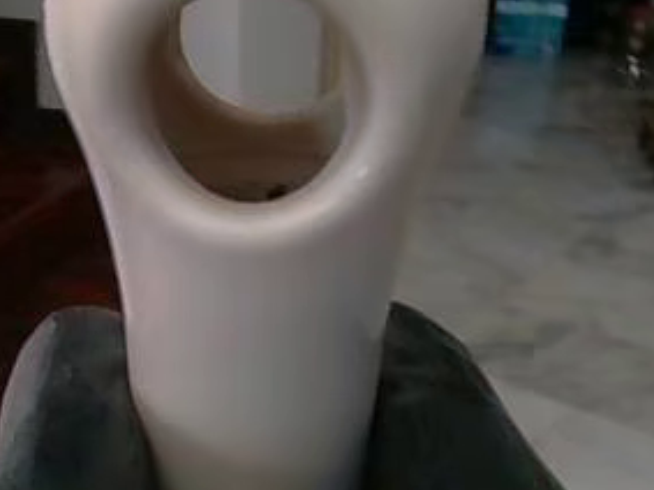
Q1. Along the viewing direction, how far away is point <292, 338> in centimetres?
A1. It's 6.6 cm away.

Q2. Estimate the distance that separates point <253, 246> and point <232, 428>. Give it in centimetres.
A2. Approximately 1.5 cm.

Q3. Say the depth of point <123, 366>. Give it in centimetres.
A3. Point <123, 366> sits about 7.7 cm away.

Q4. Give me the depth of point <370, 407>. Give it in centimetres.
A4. The camera is 7.8 cm from point <370, 407>.

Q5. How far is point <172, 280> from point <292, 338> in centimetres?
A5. Looks like 0.9 cm.

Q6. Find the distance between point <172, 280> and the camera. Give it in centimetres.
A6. The camera is 6.5 cm from point <172, 280>.

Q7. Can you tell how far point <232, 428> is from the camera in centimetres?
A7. Close to 6.9 cm.

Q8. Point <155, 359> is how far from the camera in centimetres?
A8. 6.9 cm.

